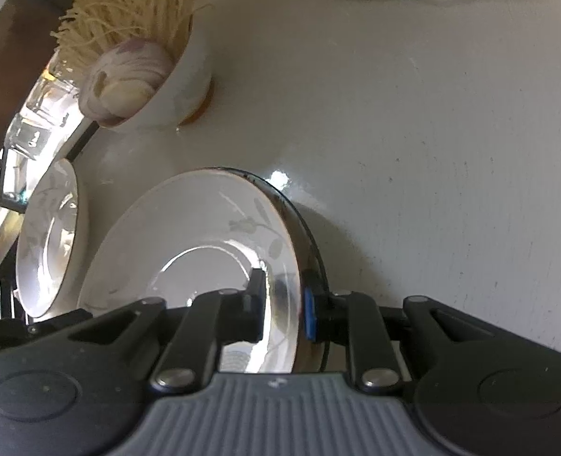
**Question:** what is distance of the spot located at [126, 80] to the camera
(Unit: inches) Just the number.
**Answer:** 7.9

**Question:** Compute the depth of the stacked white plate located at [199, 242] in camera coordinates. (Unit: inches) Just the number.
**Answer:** 8.0

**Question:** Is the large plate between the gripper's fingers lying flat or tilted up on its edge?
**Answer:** Tilted up on its edge

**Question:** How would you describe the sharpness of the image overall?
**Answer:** Slightly soft

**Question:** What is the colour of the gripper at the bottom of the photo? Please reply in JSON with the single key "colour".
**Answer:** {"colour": "black"}

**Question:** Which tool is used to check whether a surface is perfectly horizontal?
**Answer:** A spirit level

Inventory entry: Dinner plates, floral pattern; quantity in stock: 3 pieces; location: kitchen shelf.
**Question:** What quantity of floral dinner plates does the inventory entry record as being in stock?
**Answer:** The entry records 3 pieces in stock.

